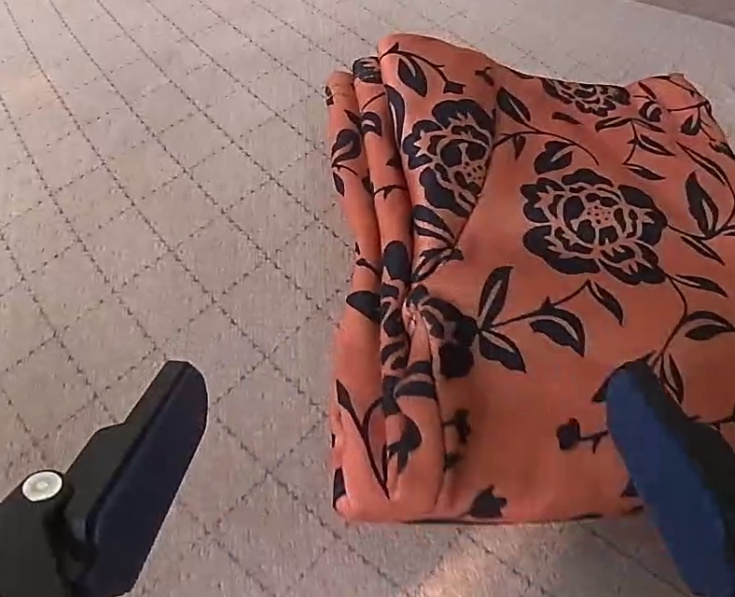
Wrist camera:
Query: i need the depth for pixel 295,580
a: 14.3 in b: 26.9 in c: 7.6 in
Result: c
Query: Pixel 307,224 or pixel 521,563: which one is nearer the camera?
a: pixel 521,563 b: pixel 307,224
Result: a
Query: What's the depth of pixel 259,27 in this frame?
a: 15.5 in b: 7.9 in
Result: a
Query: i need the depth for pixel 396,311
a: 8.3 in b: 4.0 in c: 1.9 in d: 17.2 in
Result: a
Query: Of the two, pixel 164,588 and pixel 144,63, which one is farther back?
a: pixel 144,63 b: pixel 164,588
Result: a
